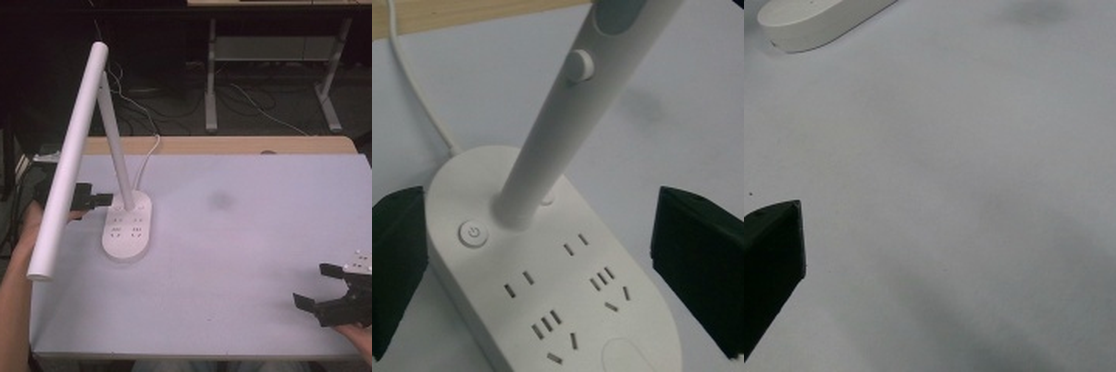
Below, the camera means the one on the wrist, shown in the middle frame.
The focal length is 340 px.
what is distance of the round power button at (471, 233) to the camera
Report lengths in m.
0.178 meters.
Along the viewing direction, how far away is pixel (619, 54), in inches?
4.0 inches.
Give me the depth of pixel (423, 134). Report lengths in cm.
23.7 centimeters.
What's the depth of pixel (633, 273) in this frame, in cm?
20.7 centimeters.
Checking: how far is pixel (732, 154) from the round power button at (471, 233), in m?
0.296 meters.
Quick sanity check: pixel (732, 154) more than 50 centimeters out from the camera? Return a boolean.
False
